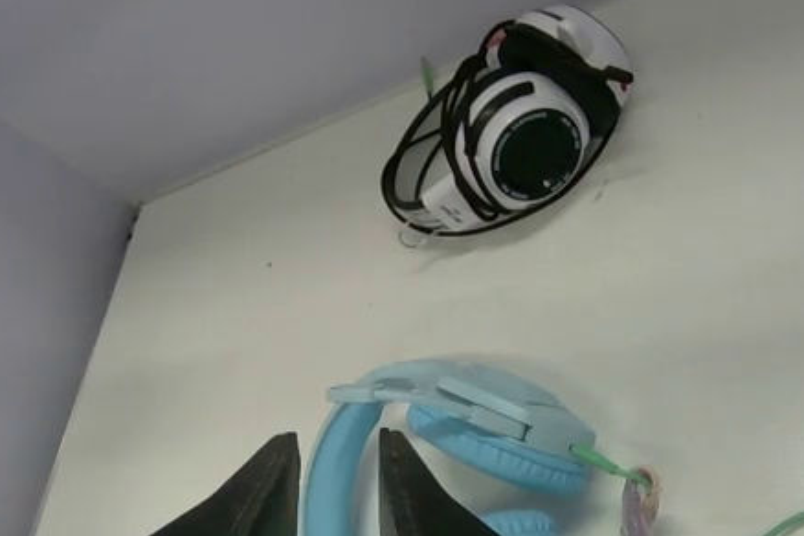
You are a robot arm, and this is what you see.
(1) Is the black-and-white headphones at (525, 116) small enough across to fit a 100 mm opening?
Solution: no
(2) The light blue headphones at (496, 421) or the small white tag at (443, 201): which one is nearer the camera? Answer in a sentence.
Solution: Depth-wise, of the light blue headphones at (496, 421) and the small white tag at (443, 201), the nearer is the light blue headphones.
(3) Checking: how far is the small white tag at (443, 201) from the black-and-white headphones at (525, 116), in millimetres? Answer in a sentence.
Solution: The distance from the small white tag at (443, 201) to the black-and-white headphones at (525, 116) is 87 mm.
